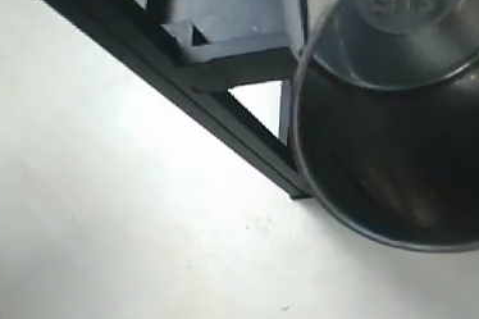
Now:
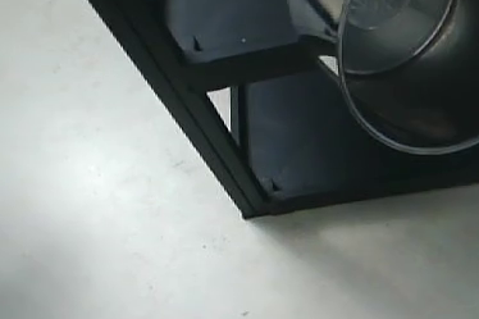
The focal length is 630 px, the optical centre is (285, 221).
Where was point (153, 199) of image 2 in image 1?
[198, 167]
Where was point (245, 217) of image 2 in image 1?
[292, 197]
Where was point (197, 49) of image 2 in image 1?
[198, 42]
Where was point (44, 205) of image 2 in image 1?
[92, 165]
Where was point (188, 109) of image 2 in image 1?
[202, 107]
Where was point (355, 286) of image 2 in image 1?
[406, 290]
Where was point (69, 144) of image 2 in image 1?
[119, 98]
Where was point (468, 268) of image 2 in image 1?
out of view
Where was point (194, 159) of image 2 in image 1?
hidden
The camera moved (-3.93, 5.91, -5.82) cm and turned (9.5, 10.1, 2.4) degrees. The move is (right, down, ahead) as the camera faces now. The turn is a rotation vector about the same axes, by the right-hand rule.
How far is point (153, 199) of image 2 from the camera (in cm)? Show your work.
Match in image 1: (198, 167)
Lens distortion: small
Corrected for the turn = (198, 167) rotated by (-9.5, -10.1, -2.4) degrees = (80, 278)
Parallax in y = 278 - 199 = 79 px
Pixels from centre = 278 - 221 = 57 px
Depth = (focal length × move down - pixels from centre × move ahead) / parallax = (630 × 5.91 - 57 × (-5.82)) / 79 = (3723.3 - (-331.74)) / 79 = 4055.04 / 79 = 51.3 cm
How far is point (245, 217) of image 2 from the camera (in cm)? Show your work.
Match in image 1: (292, 197)
Lens distortion: small
Corrected for the turn = (292, 197) rotated by (-9.5, -10.1, -2.4) degrees = (181, 305)
Parallax in y = 305 - 217 = 88 px
Pixels from centre = 305 - 221 = 84 px
Depth = (focal length × move down - pixels from centre × move ahead) / parallax = (630 × 5.91 - 84 × (-5.82)) / 88 = (3723.3 - (-488.88)) / 88 = 4212.18 / 88 = 47.9 cm
